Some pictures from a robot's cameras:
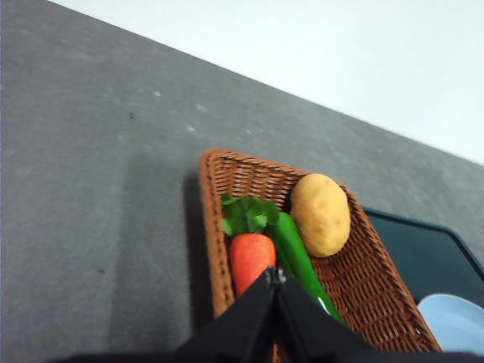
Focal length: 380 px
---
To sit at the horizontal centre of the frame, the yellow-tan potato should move left.
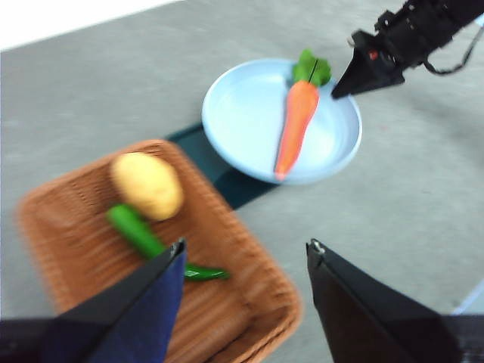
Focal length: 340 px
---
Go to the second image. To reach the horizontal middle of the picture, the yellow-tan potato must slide right.
